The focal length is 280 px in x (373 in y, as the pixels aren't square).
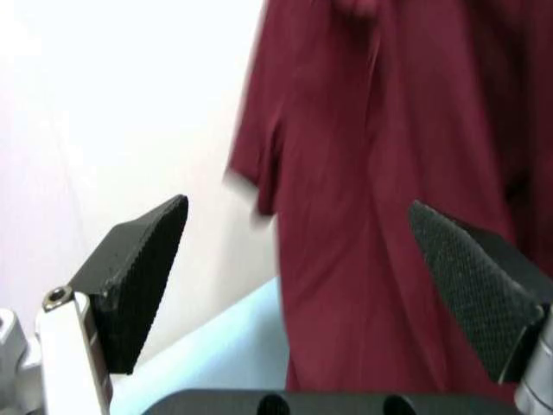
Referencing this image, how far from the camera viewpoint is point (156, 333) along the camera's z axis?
1.997 ft

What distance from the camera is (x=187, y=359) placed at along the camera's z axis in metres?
0.523

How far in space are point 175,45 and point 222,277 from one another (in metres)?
0.418

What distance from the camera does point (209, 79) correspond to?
0.677m

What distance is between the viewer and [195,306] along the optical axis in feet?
2.125

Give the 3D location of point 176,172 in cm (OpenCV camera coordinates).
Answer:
(-22.3, -6.5, 64.3)

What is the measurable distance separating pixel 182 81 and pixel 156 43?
0.077 m

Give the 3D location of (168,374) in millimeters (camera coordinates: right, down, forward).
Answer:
(-188, 221, 500)

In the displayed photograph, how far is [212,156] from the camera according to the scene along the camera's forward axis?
2.257 feet

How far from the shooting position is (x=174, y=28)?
2.057 ft

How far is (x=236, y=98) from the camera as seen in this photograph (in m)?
0.724

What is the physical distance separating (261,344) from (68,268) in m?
0.403

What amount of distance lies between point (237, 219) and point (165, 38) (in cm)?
35.1

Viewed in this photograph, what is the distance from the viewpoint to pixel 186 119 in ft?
2.130

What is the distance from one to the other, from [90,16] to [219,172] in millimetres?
345

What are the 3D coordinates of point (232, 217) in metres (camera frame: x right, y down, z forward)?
(-0.106, 0.014, 0.710)

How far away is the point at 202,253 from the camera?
26.16 inches

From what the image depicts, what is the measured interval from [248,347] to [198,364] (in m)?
0.101
